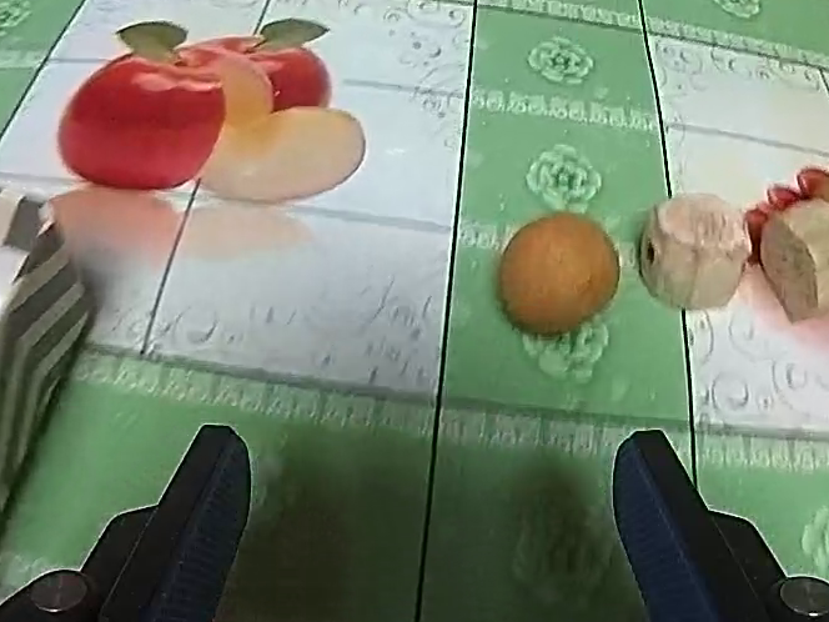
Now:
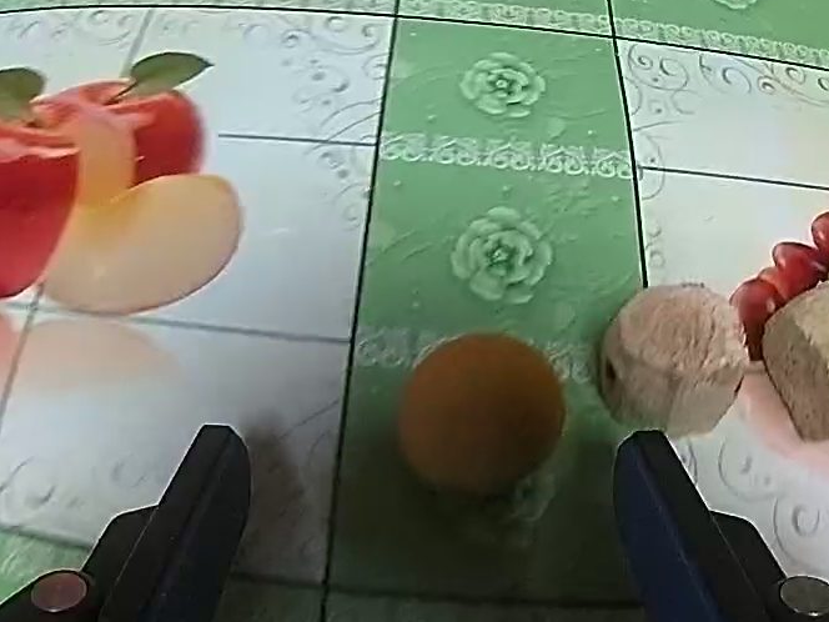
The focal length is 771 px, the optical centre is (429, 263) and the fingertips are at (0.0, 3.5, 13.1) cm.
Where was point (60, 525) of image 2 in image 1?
[220, 355]
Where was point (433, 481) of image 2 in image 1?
[520, 322]
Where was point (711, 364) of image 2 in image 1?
[724, 244]
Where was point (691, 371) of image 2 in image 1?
[710, 248]
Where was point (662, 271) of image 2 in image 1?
[684, 191]
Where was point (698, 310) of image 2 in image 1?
[713, 211]
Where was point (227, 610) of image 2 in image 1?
[358, 424]
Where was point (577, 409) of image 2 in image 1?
[623, 285]
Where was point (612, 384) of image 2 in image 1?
[650, 263]
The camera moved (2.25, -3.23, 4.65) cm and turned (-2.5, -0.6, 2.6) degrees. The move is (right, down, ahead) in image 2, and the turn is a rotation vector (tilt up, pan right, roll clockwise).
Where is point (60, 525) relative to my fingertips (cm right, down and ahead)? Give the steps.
In image 1: (220, 355)
Lens distortion: too large to triangulate
Estimated depth ~ 12.3 cm
Right of the camera ~ -6.7 cm
Down from the camera ~ 4.8 cm
Offset = (right, down, depth) - fingertips = (-6.7, 4.8, 12.3) - (0.0, 3.5, 13.1) = (-6.7, 1.3, -0.8) cm
Is that point where the fingertips would close? no
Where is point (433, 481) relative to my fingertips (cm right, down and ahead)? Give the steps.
In image 1: (520, 322)
Lens distortion: small
Corrected for the turn = (520, 322) rotated by (2.5, 0.6, -2.6) degrees = (530, 284)
Parallax in y = 284 - 481 = -197 px
Pixels from centre = 284 - 263 = 21 px
Depth = (focal length * move down - pixels from centre * move ahead) / parallax = (771 * (-3.23) - 21 * 4.65) / (-197) = (-2490.33 - 97.65) / (-197) = -2587.98 / (-197) = 13.1 cm
Right of the camera = (x - centre x) * depth / focal length = (433 - 429) * 13.1 / 771 = 0.1 cm
Down from the camera = (y - centre y) * depth / focal length = (481 - 263) * 13.1 / 771 = 3.7 cm
Offset = (right, down, depth) - fingertips = (0.1, 3.7, 13.1) - (0.0, 3.5, 13.1) = (0.1, 0.2, 0.0) cm
Is that point where the fingertips would close? yes
